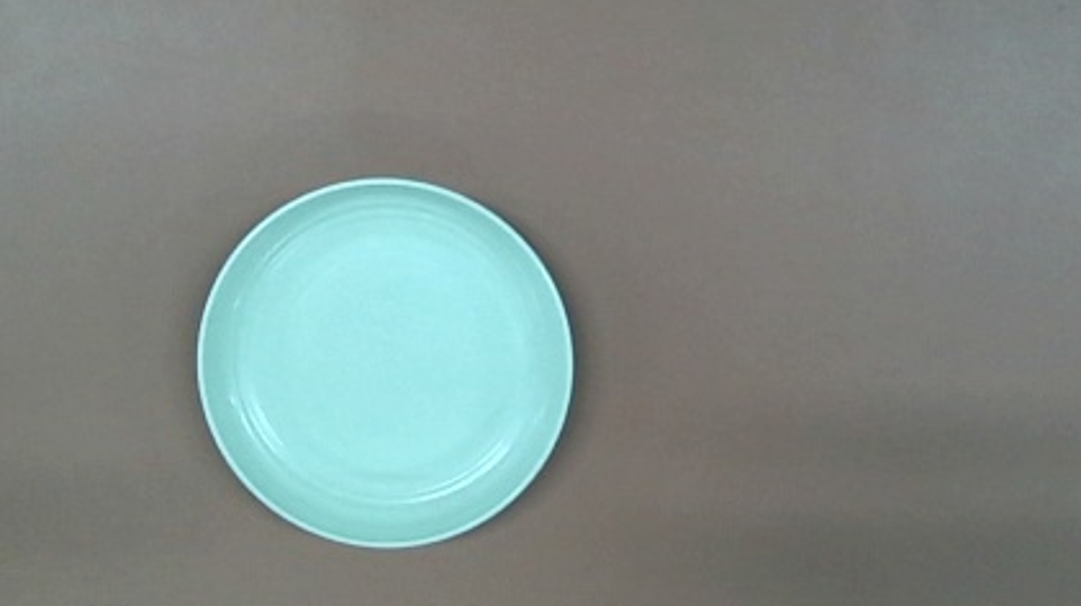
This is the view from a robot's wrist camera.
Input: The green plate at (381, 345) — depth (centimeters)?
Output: 54.7 cm.
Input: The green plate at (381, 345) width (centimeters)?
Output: 19.8 cm.
